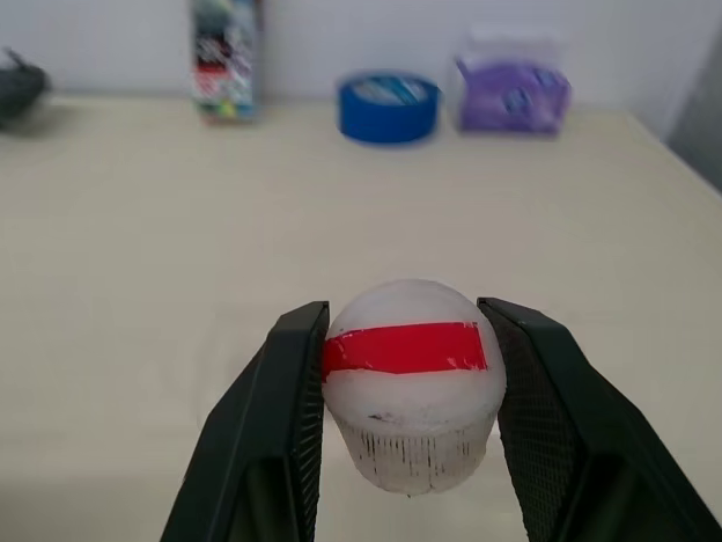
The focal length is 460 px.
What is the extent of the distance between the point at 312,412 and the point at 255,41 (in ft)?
1.78

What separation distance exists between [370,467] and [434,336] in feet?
0.09

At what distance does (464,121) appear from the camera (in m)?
0.53

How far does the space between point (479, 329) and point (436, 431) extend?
0.02 m

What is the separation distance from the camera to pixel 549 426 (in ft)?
0.21

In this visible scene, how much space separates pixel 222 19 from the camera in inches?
20.00

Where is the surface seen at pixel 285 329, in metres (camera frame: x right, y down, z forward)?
(-0.013, 0.010, 0.079)

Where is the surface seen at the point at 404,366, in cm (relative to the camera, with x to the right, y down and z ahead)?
(0.7, 1.6, 7.4)

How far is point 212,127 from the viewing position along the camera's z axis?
0.54 meters

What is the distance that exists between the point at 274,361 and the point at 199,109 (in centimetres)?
52.8

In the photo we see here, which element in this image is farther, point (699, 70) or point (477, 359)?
point (699, 70)

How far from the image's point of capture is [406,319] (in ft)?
0.26

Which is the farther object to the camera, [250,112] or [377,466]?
[250,112]

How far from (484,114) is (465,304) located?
49.1 cm

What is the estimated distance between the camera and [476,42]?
20.03 inches

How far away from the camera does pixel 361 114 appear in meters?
0.50

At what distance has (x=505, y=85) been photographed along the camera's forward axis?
50.8 centimetres

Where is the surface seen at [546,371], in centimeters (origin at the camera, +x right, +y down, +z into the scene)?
(2.8, 1.5, 6.8)

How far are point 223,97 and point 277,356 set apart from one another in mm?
516

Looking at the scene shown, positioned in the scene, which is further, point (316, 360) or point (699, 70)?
point (699, 70)

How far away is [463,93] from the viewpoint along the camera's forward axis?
1.697 feet
